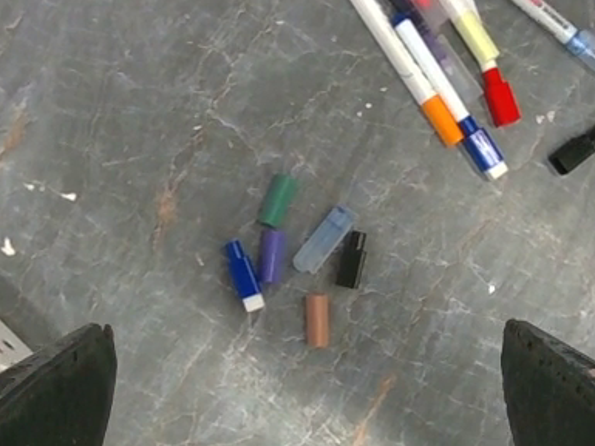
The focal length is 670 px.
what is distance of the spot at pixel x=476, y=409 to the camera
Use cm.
Depth: 39.4 cm.
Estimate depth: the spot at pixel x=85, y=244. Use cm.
The spot at pixel x=85, y=244 sits about 39.7 cm away.
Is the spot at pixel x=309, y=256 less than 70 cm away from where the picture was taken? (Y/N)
Y.
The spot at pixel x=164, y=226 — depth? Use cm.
About 39.8 cm.
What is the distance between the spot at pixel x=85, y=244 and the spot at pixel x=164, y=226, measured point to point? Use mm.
48 mm or so.
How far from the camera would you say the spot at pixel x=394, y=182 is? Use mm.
About 400 mm from the camera.
